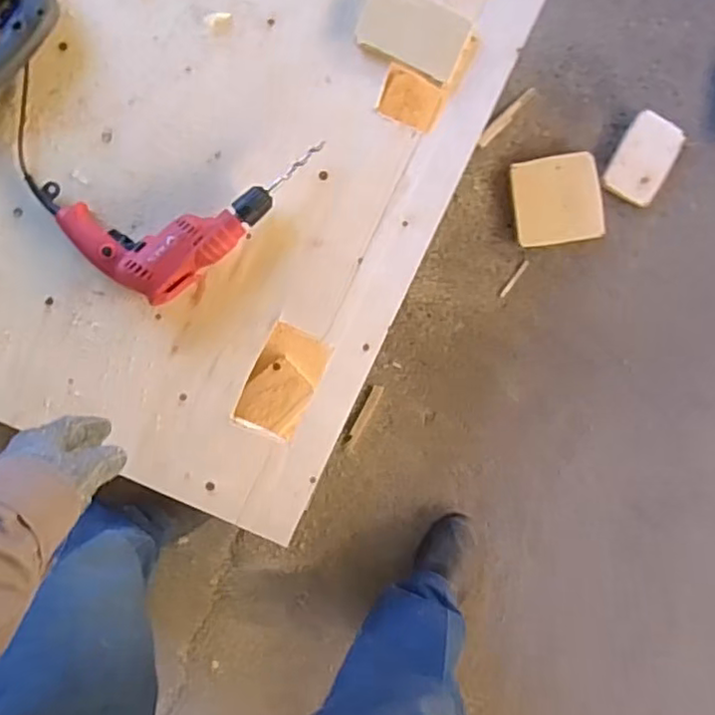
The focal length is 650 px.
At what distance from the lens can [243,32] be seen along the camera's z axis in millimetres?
907

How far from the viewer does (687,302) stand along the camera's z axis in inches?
47.62

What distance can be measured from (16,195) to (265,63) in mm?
403

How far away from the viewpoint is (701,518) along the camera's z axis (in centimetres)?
128.0

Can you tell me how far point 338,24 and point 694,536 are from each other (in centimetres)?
112.8

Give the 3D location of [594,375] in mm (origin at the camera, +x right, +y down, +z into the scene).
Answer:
(438, 34, 1212)

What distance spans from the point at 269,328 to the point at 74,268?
292 millimetres

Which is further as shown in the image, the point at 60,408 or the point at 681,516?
the point at 681,516

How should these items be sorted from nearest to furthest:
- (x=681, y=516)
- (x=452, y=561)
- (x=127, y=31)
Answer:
(x=127, y=31)
(x=452, y=561)
(x=681, y=516)

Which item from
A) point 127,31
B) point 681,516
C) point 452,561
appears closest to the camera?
point 127,31

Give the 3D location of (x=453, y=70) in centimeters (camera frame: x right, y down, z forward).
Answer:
(14.1, -42.3, 94.9)

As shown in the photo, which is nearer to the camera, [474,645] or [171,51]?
[171,51]

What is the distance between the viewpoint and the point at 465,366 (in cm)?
118.2

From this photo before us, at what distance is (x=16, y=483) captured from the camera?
0.44m

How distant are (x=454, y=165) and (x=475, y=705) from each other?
989 mm

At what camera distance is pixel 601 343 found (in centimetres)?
120.9

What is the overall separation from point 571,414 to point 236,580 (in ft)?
2.25

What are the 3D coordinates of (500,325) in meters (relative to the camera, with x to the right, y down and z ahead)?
(0.258, -0.059, 1.176)

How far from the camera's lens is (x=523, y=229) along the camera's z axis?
1166 millimetres

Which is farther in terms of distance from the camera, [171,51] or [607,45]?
[607,45]

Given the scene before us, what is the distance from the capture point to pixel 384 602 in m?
1.10

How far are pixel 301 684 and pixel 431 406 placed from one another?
558 mm

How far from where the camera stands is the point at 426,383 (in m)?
1.18
